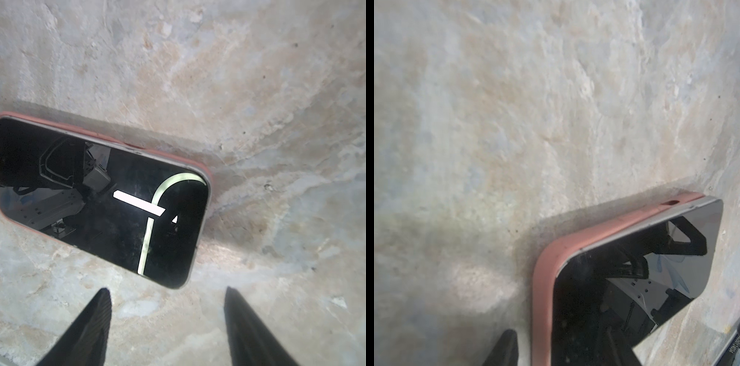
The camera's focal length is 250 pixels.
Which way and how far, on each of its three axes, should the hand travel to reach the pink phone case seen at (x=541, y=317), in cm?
left by 0.6, up by 0.8 and forward by 0.4
